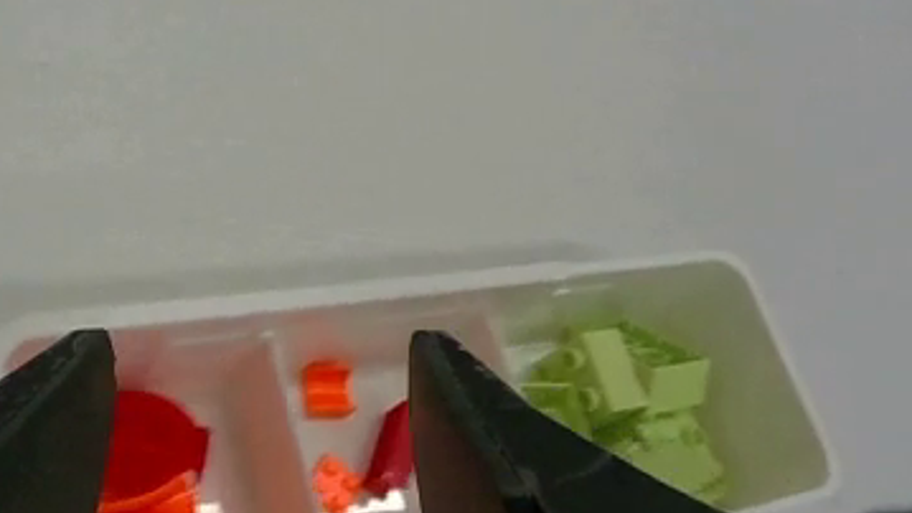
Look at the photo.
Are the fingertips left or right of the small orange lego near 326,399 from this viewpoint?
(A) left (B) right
A
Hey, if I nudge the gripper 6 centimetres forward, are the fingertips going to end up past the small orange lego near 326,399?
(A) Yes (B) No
B
